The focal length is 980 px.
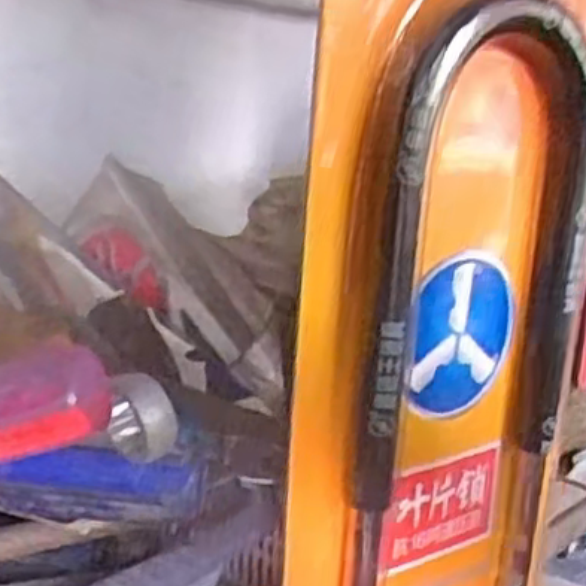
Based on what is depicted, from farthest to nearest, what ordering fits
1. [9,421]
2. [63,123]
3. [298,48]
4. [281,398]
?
[298,48] > [63,123] > [281,398] > [9,421]

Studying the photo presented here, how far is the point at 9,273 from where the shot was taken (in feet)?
1.540

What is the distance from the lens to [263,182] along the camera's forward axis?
32.92 inches

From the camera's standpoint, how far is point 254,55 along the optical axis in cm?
80.3

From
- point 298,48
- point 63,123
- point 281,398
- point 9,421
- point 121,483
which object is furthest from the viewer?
point 298,48

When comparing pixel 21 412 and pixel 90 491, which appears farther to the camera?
pixel 90 491

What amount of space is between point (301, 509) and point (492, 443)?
0.095 m

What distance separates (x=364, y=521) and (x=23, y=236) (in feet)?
0.707

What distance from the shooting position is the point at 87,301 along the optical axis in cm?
43.5

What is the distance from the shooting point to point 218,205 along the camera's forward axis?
83.2cm

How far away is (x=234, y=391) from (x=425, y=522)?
9.1 cm

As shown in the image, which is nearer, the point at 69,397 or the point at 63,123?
the point at 69,397

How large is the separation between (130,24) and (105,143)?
8.6 centimetres

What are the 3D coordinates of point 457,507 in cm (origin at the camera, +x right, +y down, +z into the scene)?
(6.4, 8.3, 37.5)

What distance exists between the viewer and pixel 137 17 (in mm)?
720

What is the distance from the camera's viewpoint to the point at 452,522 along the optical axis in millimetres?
376

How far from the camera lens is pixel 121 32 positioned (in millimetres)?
716

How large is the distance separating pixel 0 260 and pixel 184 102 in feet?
1.063

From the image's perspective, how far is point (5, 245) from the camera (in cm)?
46.4

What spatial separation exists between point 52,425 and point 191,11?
54.4 centimetres

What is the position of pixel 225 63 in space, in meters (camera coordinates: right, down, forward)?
(-0.052, -0.179, 0.784)

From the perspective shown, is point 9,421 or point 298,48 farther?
point 298,48

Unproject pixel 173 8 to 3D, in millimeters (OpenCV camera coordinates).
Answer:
(-86, -207, 736)
